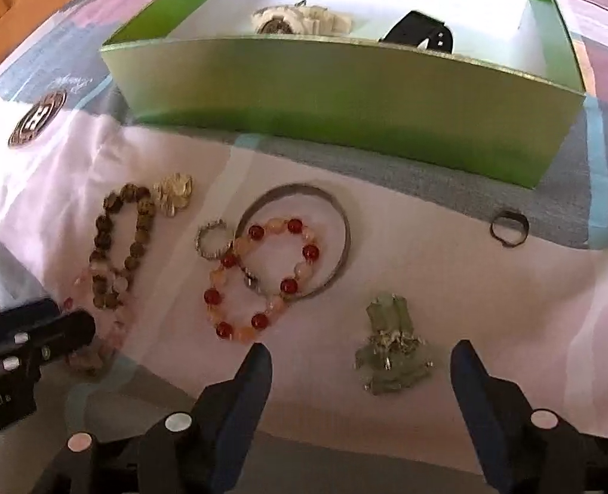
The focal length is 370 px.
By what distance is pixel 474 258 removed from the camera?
16.2 cm

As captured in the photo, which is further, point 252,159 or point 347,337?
point 252,159

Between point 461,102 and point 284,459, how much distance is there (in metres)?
0.173

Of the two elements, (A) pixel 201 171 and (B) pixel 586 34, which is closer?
(A) pixel 201 171

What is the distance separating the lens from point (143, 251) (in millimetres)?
192

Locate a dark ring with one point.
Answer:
(507, 226)

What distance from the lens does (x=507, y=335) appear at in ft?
0.465

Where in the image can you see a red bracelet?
(262,273)

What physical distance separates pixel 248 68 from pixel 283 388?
6.04 inches

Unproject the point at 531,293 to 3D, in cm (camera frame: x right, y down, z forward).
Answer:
(10.6, 2.2, 14.8)

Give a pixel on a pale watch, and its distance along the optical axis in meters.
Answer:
[297,19], 0.224 meters

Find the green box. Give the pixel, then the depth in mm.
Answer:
(344, 105), 174 mm

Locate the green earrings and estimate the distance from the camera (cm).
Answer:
[390,344], 14.9 cm

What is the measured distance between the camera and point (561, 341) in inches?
5.29

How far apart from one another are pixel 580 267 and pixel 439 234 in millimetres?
79

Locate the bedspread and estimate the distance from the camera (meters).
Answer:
(577,344), 0.132 meters

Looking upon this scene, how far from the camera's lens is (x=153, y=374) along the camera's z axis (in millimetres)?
159

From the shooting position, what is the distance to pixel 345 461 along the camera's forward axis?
0.129 meters

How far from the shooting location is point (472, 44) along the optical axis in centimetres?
24.5

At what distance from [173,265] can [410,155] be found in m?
0.139

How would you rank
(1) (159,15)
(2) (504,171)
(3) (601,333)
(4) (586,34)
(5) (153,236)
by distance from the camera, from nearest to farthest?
(3) (601,333)
(2) (504,171)
(5) (153,236)
(1) (159,15)
(4) (586,34)

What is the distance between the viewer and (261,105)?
0.635 feet

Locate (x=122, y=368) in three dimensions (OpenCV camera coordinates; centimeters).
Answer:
(-9.4, 5.9, 16.3)
